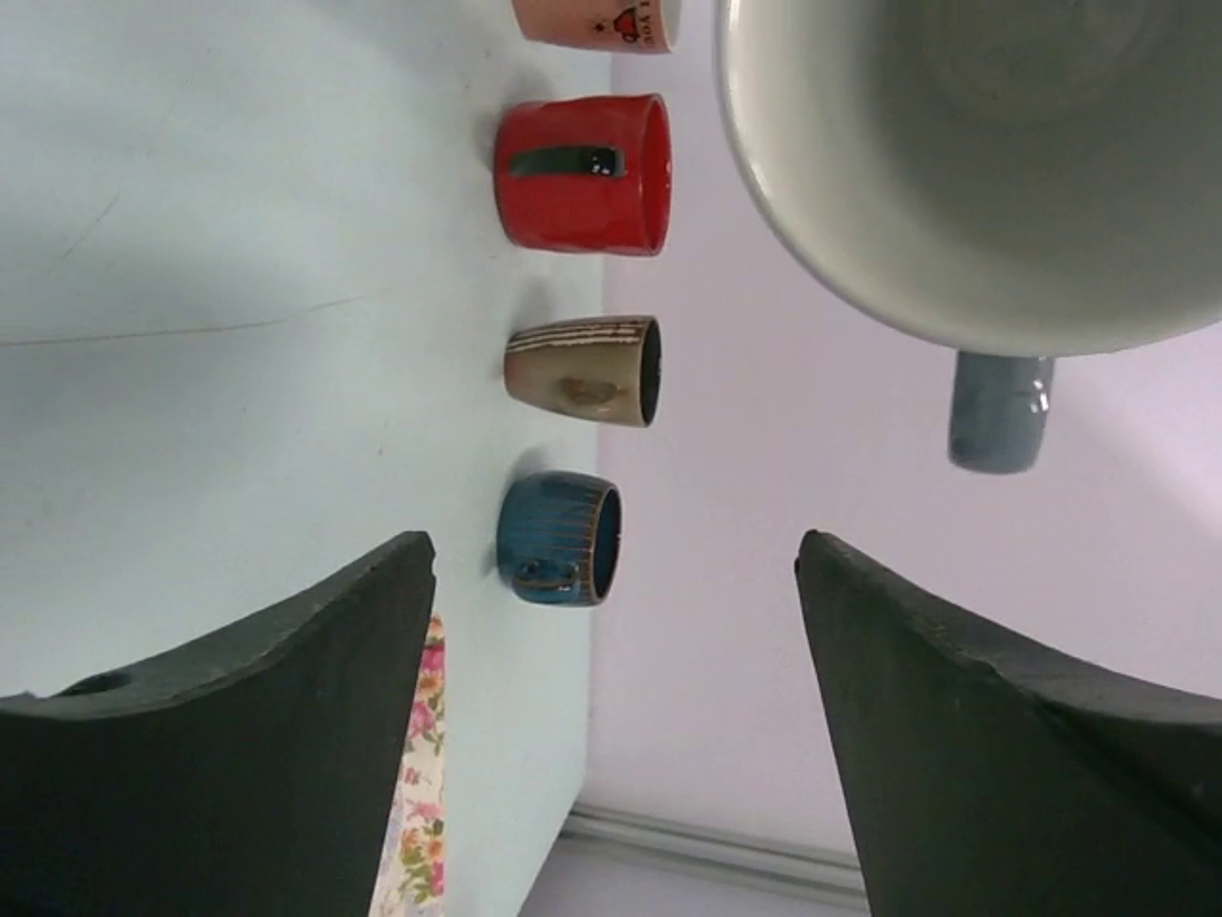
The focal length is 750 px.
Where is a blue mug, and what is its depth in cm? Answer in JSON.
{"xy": [558, 530], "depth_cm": 44.3}
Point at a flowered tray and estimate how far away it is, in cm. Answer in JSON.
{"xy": [409, 889], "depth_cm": 36.9}
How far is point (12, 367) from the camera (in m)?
0.169
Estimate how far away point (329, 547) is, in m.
0.291
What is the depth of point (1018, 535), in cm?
59.0
